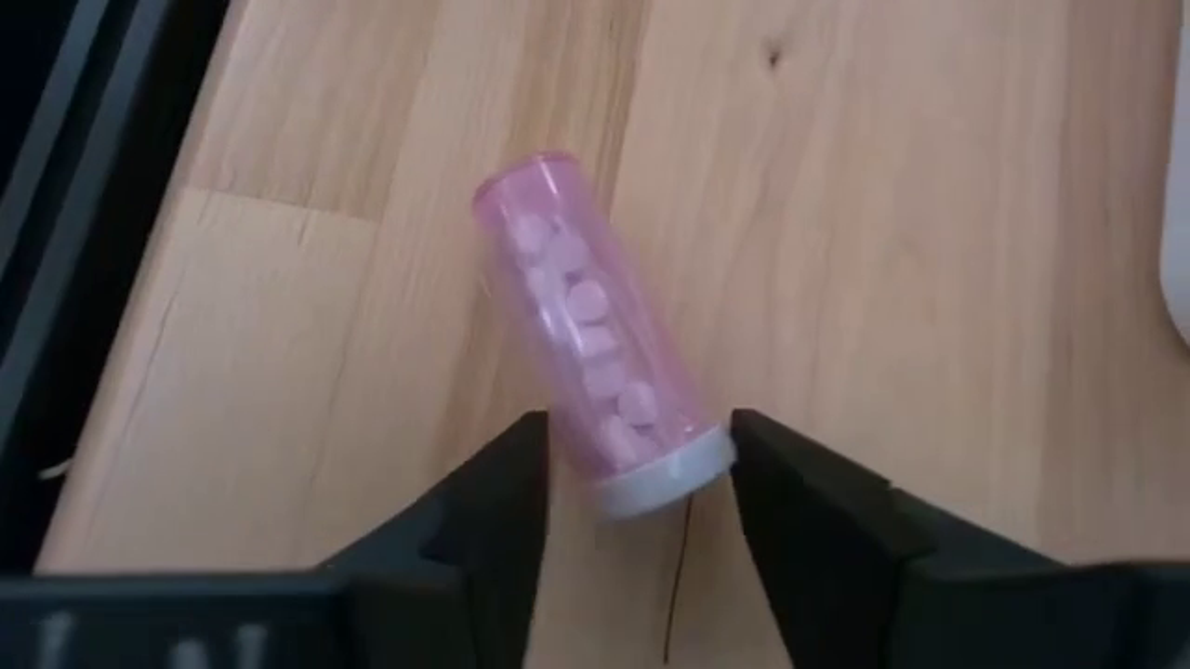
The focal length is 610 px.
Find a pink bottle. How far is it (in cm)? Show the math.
Pixel: (651, 448)
Edges: (498, 176), (678, 499)
Apparent size = √((678 − 498)² + (499 − 176)²) = 370 px
Physical size ≈ 6.4 cm
Depth = focal length × physical size / apparent size = 610 × 6.4 / 370 = 10.6 cm
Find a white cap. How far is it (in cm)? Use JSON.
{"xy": [638, 491], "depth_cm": 9.4}
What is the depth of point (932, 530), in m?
0.07
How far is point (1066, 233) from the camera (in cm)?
12.5
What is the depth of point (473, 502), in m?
0.07
